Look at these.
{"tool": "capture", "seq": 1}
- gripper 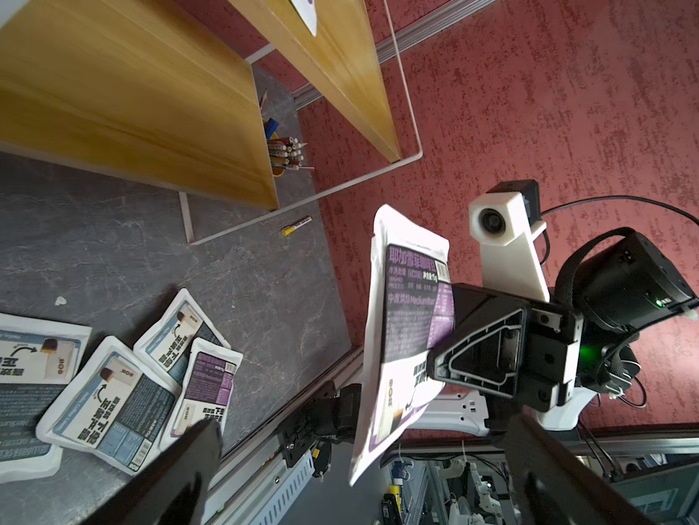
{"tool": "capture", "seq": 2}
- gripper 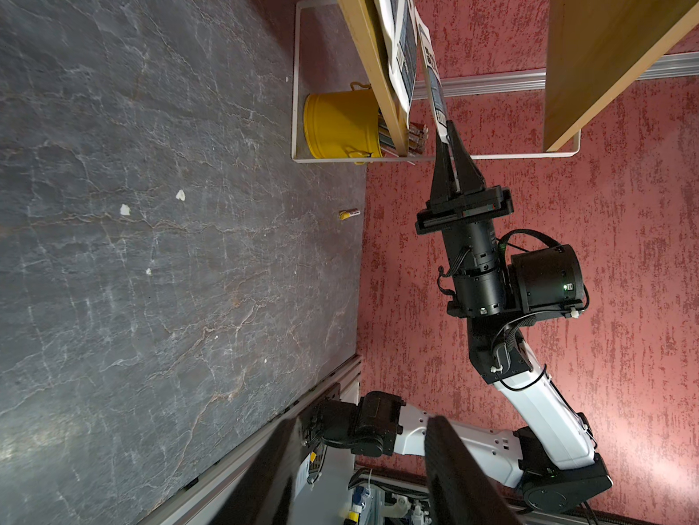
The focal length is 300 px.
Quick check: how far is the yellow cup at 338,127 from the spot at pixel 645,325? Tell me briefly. Around 822 millimetres.
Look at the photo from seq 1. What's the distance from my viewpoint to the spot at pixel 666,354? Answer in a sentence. It's roughly 614 millimetres from the lens.
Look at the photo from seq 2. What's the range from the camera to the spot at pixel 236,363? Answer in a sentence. The camera is 328 millimetres from the spot at pixel 236,363.
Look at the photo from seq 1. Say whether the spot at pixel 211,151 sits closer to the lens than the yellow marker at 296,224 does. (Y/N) Y
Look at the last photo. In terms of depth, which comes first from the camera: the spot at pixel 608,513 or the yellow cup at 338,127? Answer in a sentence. The yellow cup at 338,127 is closer.
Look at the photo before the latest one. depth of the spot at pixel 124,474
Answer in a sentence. I'd say 330 millimetres.
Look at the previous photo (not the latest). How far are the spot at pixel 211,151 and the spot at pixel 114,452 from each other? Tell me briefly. Around 302 millimetres, point to point.
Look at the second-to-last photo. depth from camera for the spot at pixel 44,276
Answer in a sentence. Its depth is about 311 millimetres.
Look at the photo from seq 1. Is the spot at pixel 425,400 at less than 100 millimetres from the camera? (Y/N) N
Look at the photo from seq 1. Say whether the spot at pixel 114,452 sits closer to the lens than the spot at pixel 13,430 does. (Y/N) N
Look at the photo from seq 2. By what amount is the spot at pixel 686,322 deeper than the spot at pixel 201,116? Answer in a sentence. My estimate is 383 millimetres.
